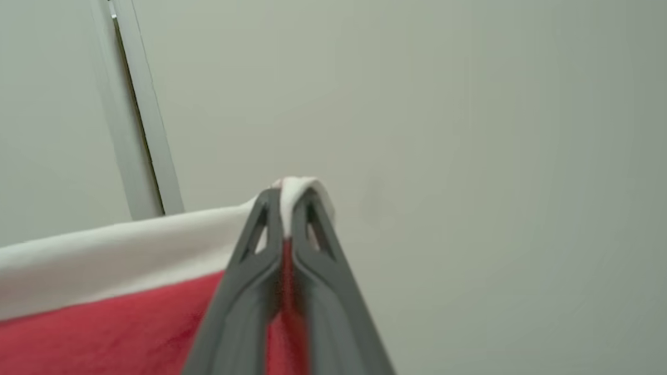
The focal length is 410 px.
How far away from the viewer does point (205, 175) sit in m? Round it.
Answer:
0.52 meters, roughly.
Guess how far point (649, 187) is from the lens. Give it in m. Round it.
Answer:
Estimated at 0.48 meters.
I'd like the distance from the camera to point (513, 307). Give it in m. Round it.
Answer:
Close to 0.50 meters.
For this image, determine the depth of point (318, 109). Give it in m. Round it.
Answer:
Roughly 0.50 meters.
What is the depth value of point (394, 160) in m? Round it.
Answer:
Looks like 0.50 meters.
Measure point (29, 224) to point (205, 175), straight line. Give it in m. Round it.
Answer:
That's roughly 0.29 meters.
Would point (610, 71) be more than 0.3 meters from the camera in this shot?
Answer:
yes
